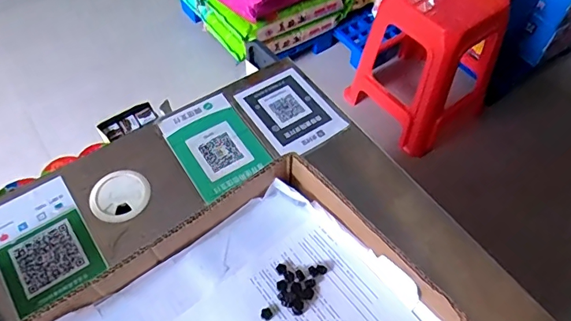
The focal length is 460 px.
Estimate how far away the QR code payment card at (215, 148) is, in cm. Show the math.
Edges: (191, 106), (241, 183)
True span ≈ 11.8 cm
Apparent span = √((241 - 191)² + (183 - 106)²) = 92 px
Depth = focal length · true span / apparent span = 460 · 11.8 / 92 = 59.0 cm
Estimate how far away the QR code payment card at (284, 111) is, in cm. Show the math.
Edges: (266, 79), (318, 145)
True span ≈ 11.4 cm
Apparent span = √((318 - 266)² + (145 - 79)²) = 84 px
Depth = focal length · true span / apparent span = 460 · 11.4 / 84 = 62.4 cm
